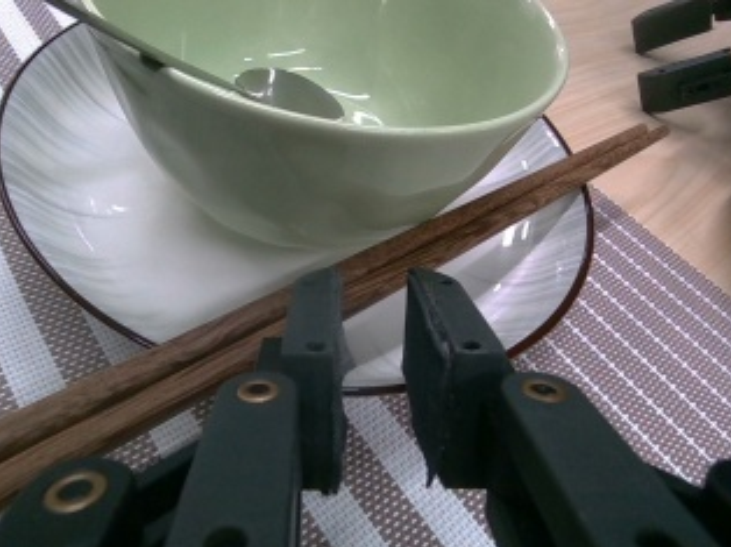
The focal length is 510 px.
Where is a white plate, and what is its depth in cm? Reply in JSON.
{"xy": [96, 233], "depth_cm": 14.3}
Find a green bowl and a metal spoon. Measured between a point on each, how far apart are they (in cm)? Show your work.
Green bowl: pixel (355, 152), depth ≈ 9.6 cm
Metal spoon: pixel (282, 87), depth ≈ 17.6 cm
Gap across the image ≈ 4.7 cm
Depth gap = 17.6 − 9.6 = 8.0 cm
Total distance = √(gap across the image² + depth gap²) = √(4.7² + 8.0²) = 9.3 cm
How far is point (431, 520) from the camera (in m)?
0.126
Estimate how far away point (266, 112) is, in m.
0.090
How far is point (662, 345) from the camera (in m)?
0.176
